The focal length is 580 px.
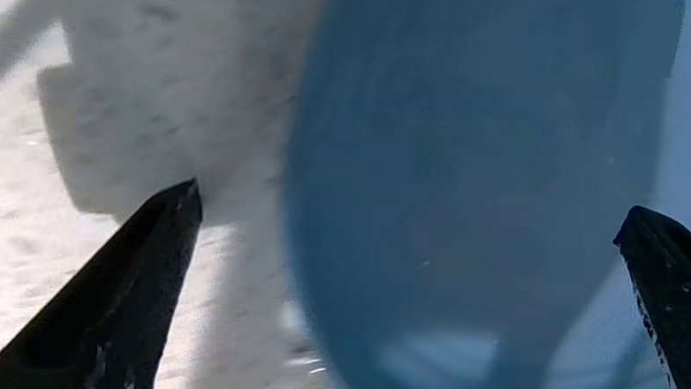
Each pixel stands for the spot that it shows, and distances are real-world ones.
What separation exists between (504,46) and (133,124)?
0.084 meters

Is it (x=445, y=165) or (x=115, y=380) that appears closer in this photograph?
(x=115, y=380)

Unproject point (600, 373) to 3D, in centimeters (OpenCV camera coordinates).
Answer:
(8.5, 6.0, 18.6)

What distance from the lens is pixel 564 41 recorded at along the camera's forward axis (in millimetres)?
139

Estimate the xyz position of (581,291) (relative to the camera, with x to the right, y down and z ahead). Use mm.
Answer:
(74, 30, 176)

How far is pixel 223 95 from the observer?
0.121 meters

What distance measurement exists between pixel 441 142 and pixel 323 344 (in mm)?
59

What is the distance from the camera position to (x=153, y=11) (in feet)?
0.363

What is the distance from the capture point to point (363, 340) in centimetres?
15.2

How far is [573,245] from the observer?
16.8cm

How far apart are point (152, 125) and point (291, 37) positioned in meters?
0.033

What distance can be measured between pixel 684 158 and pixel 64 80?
0.532ft

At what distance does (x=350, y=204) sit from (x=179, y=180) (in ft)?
0.130

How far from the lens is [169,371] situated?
14.2 cm

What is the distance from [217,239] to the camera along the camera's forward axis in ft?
0.436

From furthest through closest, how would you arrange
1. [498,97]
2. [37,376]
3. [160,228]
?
[498,97]
[160,228]
[37,376]

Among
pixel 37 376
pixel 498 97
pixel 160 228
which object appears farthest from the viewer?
pixel 498 97

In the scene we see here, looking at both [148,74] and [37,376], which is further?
[148,74]

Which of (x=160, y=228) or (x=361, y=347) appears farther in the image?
(x=361, y=347)

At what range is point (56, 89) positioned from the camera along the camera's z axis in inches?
4.37

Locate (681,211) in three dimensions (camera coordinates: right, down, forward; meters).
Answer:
(0.102, 0.005, 0.171)

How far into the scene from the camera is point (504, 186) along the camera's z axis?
151 millimetres

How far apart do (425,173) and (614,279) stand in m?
0.080
